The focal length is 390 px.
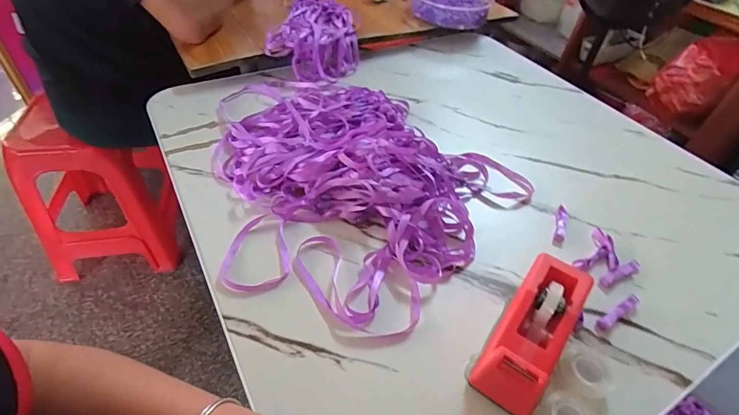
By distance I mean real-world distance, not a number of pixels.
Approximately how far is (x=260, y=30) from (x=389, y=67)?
0.320 meters

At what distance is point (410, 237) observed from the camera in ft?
1.617

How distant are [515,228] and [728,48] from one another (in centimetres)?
128.6

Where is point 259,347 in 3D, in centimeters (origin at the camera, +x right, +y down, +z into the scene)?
(-11.2, 14.3, 39.7)

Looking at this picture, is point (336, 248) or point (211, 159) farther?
point (211, 159)

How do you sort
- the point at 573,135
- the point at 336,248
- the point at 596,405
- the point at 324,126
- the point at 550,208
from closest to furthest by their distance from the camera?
the point at 596,405, the point at 336,248, the point at 550,208, the point at 324,126, the point at 573,135

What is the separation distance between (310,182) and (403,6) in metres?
0.761

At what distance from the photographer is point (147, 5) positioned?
75.0 cm

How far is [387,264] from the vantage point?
47.6 centimetres

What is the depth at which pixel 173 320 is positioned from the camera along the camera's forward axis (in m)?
1.205

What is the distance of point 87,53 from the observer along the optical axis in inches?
36.55

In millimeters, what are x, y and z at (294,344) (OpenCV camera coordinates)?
(-76, 140, 399)

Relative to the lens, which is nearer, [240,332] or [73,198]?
[240,332]

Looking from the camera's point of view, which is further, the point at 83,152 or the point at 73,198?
the point at 73,198

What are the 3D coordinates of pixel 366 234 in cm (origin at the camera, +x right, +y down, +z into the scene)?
(-0.4, 3.6, 51.3)

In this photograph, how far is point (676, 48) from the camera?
1.540 m

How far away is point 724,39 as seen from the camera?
125.9cm

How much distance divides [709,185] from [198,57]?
3.115 ft

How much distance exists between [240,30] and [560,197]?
73.9cm

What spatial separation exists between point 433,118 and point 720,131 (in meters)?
1.335

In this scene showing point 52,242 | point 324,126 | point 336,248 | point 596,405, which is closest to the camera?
point 596,405

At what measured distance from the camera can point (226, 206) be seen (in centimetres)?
53.1

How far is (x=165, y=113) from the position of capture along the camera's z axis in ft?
2.252
